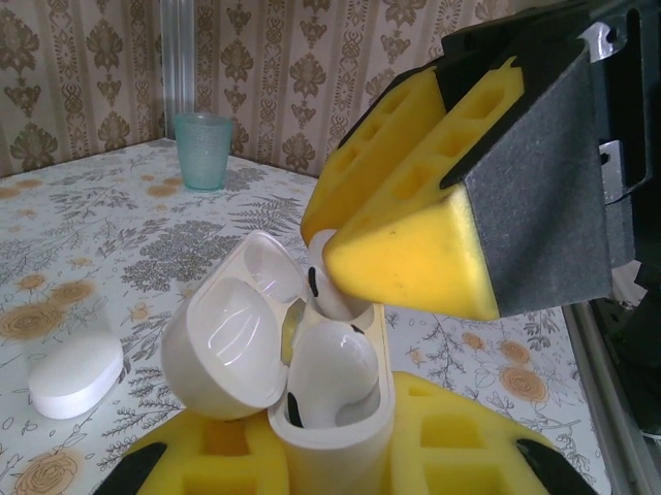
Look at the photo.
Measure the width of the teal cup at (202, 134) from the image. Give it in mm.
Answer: 68 mm
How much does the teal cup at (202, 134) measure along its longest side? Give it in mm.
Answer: 113 mm
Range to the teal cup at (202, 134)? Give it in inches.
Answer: 21.1 in
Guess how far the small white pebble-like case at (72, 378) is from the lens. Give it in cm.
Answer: 24.2 cm
